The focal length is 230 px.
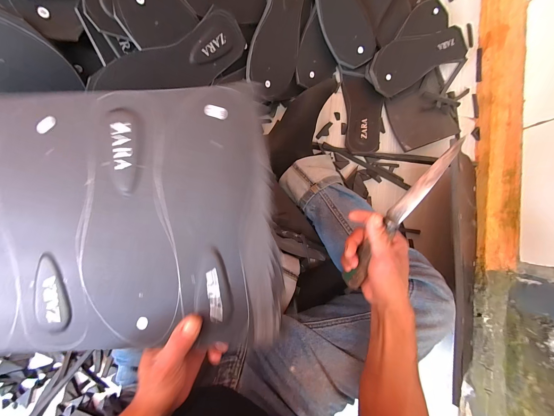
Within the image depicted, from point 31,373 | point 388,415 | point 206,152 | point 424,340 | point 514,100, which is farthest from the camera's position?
point 514,100

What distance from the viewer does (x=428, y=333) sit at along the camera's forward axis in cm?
35.1

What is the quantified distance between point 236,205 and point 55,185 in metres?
0.187

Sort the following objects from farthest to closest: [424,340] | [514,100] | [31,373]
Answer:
[514,100]
[31,373]
[424,340]

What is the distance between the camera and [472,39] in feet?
1.921

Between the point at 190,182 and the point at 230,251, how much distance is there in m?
0.079

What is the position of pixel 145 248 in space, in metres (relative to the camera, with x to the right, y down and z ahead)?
(-0.136, 0.042, 0.242)

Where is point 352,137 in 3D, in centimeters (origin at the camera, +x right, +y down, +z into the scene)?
(17.1, -15.8, 52.4)

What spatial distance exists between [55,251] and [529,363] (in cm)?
83.5

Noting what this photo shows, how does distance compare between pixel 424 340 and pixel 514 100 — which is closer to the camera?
pixel 424 340

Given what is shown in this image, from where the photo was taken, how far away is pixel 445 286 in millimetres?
366

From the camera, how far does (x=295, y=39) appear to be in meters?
0.459

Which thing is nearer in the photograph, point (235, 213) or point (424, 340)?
point (235, 213)

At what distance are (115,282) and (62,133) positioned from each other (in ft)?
0.522

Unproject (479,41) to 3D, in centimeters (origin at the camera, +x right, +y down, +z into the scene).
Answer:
(50.8, -41.6, 58.6)

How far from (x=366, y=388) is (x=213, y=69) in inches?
20.73

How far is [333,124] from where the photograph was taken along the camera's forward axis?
537mm

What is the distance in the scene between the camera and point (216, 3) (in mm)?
373

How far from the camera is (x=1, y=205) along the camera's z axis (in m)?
0.240

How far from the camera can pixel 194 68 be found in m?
0.375

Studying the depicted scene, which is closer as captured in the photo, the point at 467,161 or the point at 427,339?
the point at 427,339

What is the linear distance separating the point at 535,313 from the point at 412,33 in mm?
652

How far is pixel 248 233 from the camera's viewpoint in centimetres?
23.6
